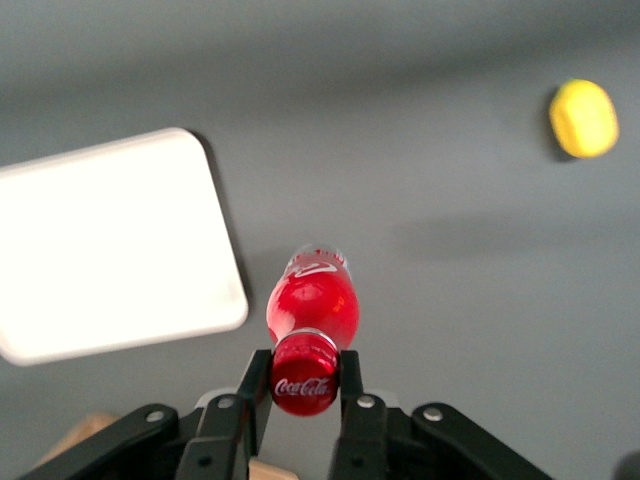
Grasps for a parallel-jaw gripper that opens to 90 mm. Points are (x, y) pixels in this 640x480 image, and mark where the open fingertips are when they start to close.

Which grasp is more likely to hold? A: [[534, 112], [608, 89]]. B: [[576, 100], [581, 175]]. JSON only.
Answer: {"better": "A", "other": "finger_hits_object"}

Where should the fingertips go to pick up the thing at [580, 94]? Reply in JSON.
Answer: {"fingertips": [[538, 138], [612, 101]]}

